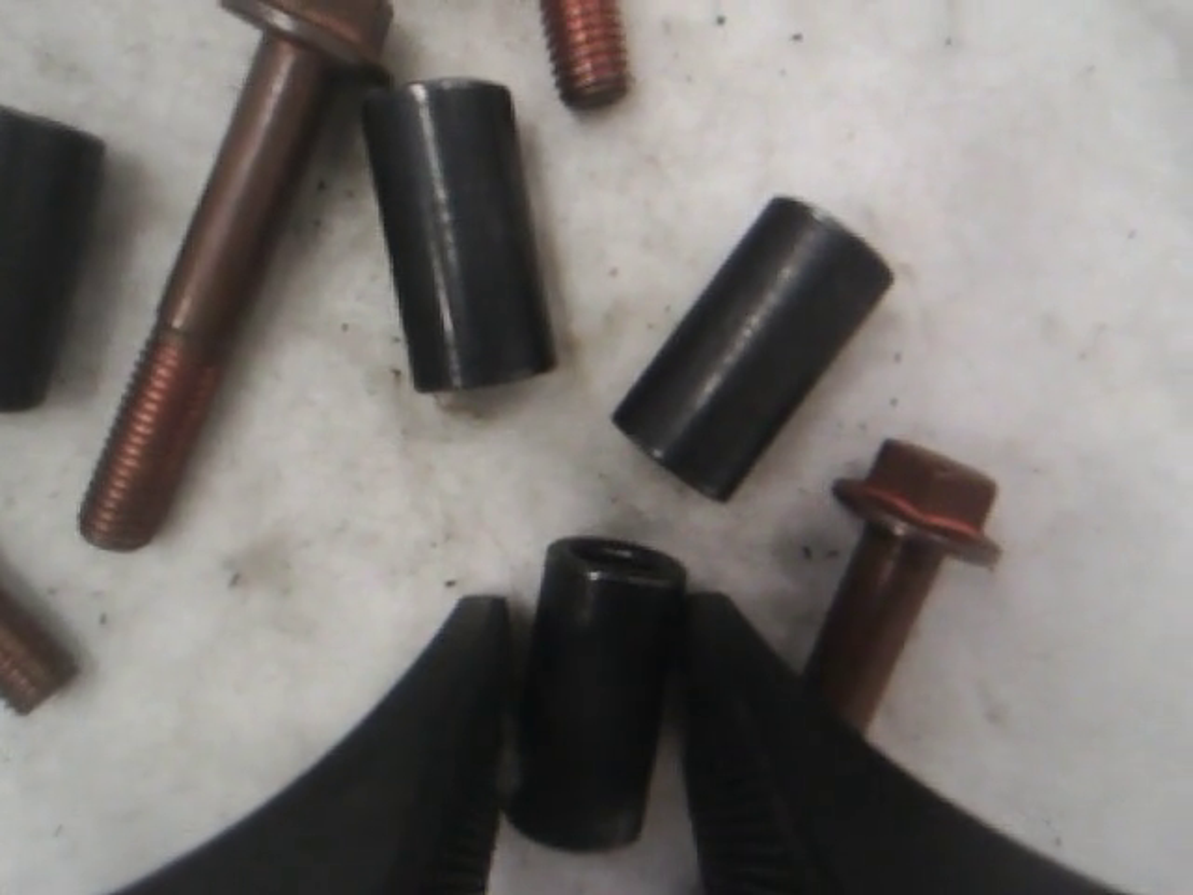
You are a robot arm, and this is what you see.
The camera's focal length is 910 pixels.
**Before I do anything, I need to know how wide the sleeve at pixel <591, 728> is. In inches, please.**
0.7 in

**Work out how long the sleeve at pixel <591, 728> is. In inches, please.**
1.4 in

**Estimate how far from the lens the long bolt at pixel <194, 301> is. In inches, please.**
4.2 in

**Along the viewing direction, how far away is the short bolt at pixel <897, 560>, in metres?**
0.111 m

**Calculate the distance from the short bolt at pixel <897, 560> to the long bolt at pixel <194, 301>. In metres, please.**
0.089 m

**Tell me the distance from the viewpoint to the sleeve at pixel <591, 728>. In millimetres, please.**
107 mm

